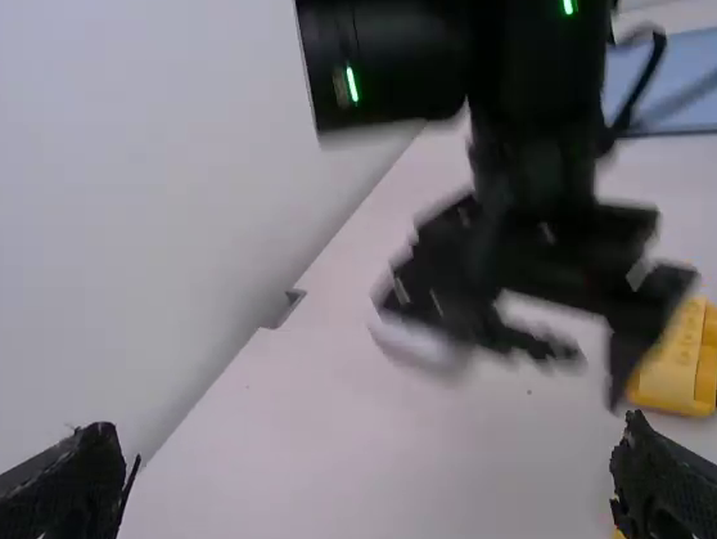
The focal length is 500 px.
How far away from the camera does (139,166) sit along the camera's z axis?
0.508 meters

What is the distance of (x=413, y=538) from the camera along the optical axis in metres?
0.352

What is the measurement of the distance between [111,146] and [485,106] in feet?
1.326

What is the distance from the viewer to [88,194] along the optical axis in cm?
47.1

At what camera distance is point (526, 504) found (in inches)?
13.37

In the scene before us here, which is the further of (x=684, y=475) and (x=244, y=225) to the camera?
(x=244, y=225)

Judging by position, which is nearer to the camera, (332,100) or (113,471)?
(113,471)

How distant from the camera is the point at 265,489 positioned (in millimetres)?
433

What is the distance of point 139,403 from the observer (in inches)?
20.81

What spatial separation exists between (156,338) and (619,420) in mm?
445

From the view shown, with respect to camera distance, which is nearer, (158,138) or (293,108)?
(158,138)

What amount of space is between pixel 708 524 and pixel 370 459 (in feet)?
1.205

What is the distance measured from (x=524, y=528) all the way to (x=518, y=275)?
0.661ft

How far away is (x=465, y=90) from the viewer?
196mm

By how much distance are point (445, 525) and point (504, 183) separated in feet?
0.835

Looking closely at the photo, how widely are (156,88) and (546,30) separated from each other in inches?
17.40

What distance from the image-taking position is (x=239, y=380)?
1.822 feet

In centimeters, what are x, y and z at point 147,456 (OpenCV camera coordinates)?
(-22.8, 20.1, 53.9)

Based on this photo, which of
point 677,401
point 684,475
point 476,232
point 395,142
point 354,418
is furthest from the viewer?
point 395,142

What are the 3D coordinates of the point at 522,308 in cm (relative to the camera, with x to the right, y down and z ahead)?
(15.5, 3.6, 47.3)

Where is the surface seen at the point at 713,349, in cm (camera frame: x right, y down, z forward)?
(25.0, 5.6, 34.7)

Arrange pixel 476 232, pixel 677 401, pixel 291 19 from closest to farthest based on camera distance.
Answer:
pixel 476 232, pixel 677 401, pixel 291 19

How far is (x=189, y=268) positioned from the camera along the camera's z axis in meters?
0.562
